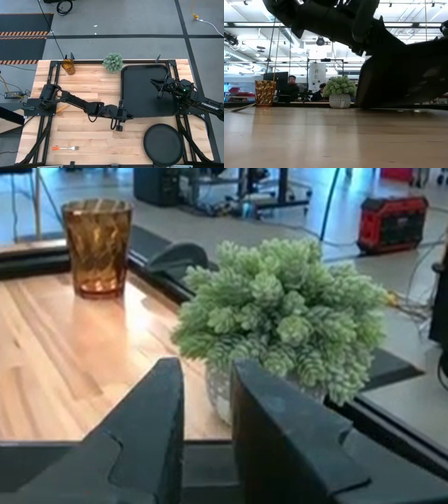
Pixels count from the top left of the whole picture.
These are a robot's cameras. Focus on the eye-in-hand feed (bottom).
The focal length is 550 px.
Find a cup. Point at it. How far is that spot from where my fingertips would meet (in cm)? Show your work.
Where the fingertips would meet: pixel (212, 377), depth ≈ 10.9 cm
Cup: pixel (97, 245), depth ≈ 67.5 cm
Forward = object depth − fingertip depth = 67.5 − 10.9 = 56.6 cm
Right of the fingertips ≈ -8.7 cm
Down from the fingertips ≈ -6.7 cm
Distance = √(forward² + right² + down²) = √(56.6² + (-8.7)² + (-6.7)²) = 57.7 cm
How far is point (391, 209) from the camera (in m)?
3.637
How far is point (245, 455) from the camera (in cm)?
9.1
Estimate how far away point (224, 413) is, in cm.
43.4
